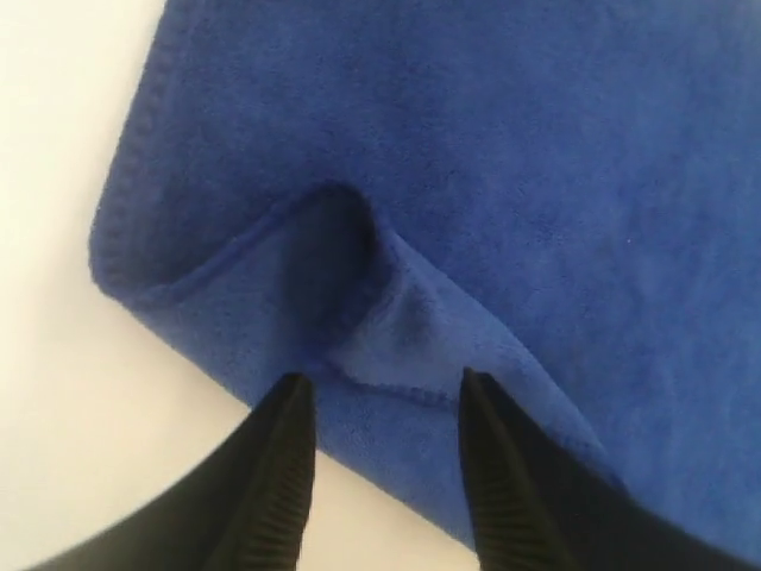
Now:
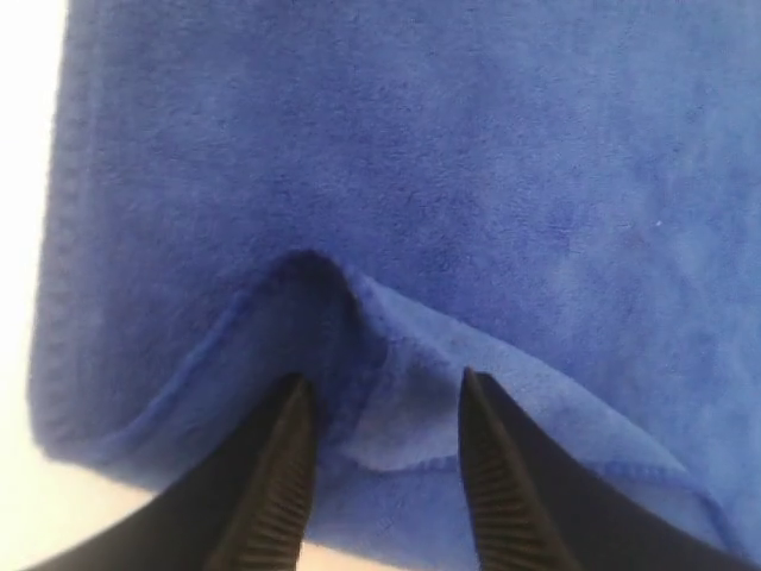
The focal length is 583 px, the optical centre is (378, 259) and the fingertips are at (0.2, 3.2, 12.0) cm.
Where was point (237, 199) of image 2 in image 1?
[289, 127]
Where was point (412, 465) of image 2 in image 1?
[384, 385]
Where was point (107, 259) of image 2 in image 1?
[175, 149]
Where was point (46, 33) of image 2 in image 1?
out of view
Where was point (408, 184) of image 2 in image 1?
[430, 153]
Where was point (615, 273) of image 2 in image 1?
[582, 273]
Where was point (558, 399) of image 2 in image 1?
[513, 361]
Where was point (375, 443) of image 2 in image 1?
[360, 354]
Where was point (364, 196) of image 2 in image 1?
[392, 153]
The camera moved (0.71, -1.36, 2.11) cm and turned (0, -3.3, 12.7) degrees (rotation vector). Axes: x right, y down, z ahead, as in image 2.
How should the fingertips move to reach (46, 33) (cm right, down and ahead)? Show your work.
Same point in image 1: out of view, so can't triangulate
Depth by eye ≈ 10.9 cm
Right of the camera = (x − centre x) × depth ÷ focal length = (46 − 378) × 10.9 ÷ 583 = -6.2 cm
Down from the camera = (y − centre y) × depth ÷ focal length = (33 − 259) × 10.9 ÷ 583 = -4.2 cm
Offset = (right, down, depth) − fingertips = (-6.2, -4.2, 10.9) − (0.2, 3.2, 12.0) = (-6.4, -7.4, -1.1) cm
If I closed now, would that point be between the fingertips? no
